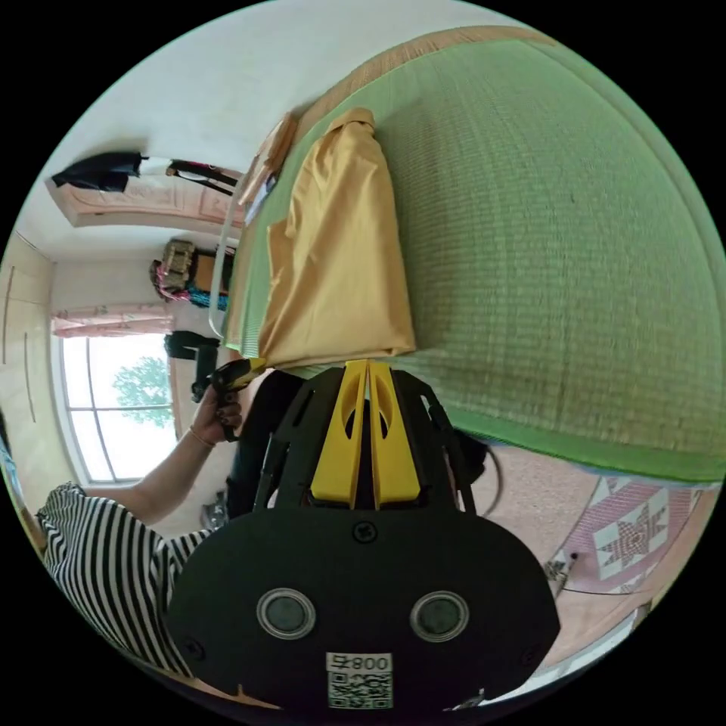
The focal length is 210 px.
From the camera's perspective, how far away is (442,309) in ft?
0.598

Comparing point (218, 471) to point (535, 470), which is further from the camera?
point (218, 471)

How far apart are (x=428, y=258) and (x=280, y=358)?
29.1 centimetres

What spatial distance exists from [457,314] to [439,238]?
8.1 cm

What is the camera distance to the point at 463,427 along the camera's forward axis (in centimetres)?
16.6

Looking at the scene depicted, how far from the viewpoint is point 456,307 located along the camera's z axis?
0.566ft

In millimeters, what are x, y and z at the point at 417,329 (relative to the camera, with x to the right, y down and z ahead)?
(50, -38, 201)

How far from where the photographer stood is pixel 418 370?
20.1 cm

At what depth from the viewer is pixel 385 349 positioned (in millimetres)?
215

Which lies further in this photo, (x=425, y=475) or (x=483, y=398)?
(x=483, y=398)

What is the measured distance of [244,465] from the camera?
1.146 ft

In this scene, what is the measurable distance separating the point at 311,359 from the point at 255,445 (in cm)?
21.3

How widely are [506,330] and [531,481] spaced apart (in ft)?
2.456

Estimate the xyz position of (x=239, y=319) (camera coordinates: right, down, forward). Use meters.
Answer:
(-0.511, -0.197, 0.751)

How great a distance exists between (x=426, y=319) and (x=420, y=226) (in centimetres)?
10.4

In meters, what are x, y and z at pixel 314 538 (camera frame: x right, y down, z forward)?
(-0.013, 0.043, 0.042)

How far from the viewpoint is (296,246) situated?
1.349 feet

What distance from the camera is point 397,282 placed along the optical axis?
19.9 cm

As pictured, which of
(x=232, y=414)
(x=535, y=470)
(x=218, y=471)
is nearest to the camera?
(x=232, y=414)

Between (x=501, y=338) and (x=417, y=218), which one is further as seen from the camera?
(x=417, y=218)

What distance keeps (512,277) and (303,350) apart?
0.924 ft

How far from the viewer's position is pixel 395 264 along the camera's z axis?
0.656 ft

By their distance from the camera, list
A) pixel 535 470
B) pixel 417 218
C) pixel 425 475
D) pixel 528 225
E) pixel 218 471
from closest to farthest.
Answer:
pixel 425 475, pixel 528 225, pixel 417 218, pixel 535 470, pixel 218 471
